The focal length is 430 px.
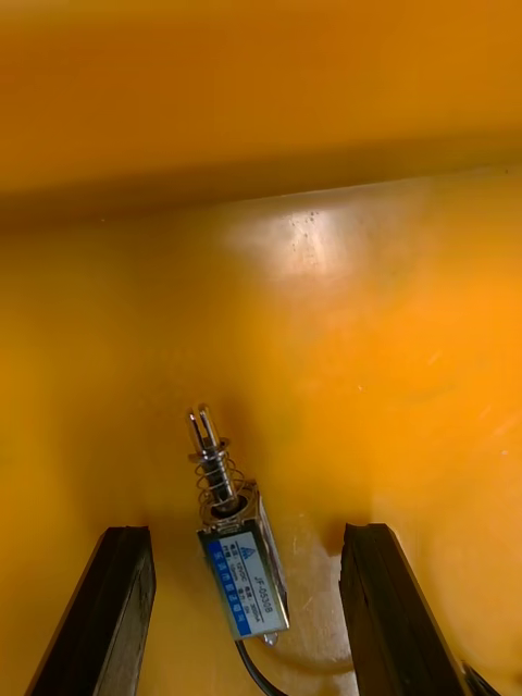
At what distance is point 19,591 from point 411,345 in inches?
4.48

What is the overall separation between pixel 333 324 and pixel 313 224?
0.02m

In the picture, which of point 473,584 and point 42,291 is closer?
point 42,291

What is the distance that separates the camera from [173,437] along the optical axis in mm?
101

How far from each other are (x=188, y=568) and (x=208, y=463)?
0.03m

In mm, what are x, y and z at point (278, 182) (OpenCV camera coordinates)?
(5, -29, 81)

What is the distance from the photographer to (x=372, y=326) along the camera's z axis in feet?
0.33

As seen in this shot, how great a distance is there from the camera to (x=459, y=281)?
99 millimetres

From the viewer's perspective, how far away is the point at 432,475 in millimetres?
107

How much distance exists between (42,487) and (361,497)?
78mm

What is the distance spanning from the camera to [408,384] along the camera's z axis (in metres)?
0.10

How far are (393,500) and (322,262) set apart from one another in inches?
2.46

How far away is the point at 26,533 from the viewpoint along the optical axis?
10.3 cm

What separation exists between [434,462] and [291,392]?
0.04m

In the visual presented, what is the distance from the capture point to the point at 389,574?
0.273ft

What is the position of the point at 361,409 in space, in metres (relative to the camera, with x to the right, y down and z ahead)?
(0.027, 0.017, 0.103)

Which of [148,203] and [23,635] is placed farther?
[23,635]

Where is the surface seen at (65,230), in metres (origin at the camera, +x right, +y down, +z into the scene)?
(-0.039, -0.023, 0.091)

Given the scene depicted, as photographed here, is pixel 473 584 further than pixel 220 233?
Yes

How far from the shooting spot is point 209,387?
0.10 meters

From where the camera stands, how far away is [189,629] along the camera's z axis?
4.34 inches
